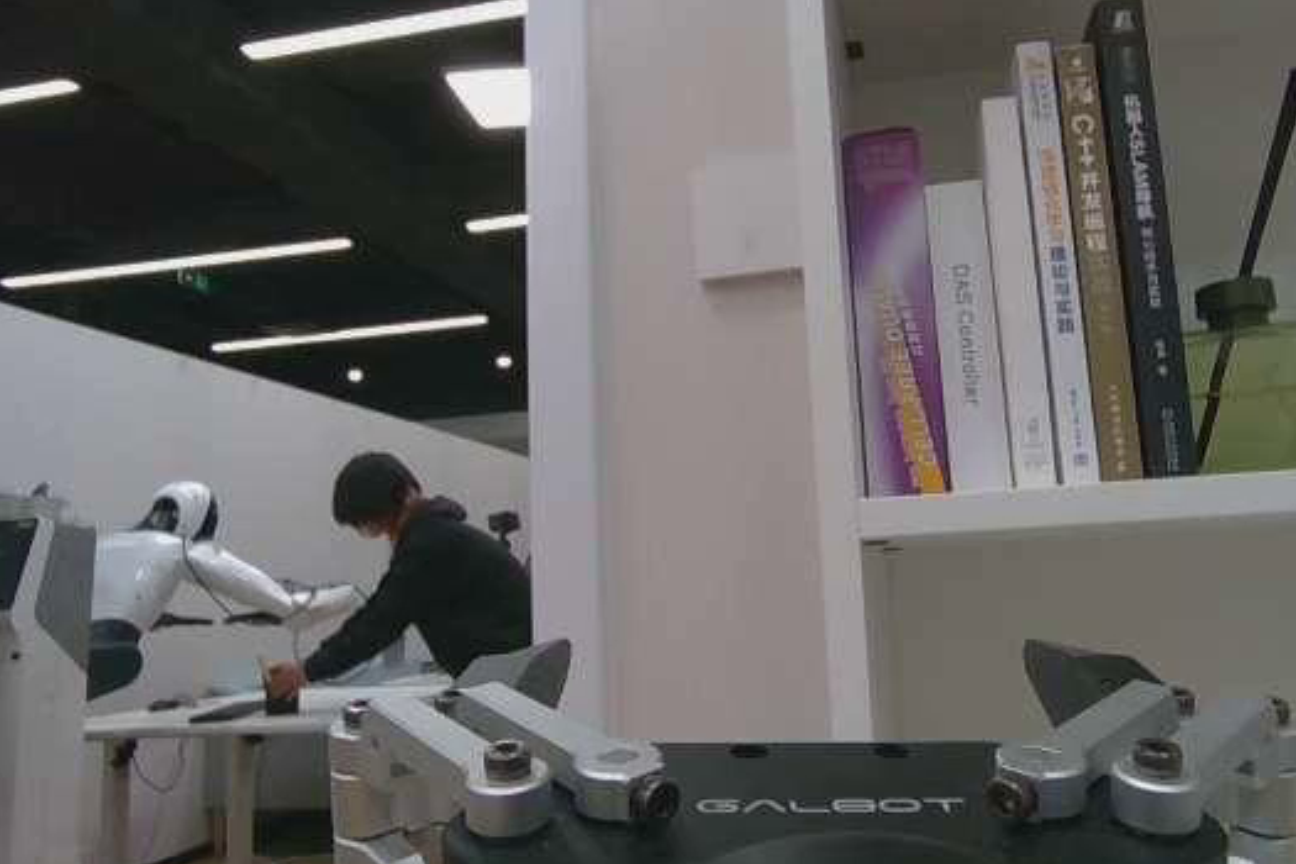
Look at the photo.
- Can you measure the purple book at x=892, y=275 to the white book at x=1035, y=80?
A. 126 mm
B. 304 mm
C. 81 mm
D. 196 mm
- A
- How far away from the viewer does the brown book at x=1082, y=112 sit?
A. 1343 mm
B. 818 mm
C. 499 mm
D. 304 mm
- C
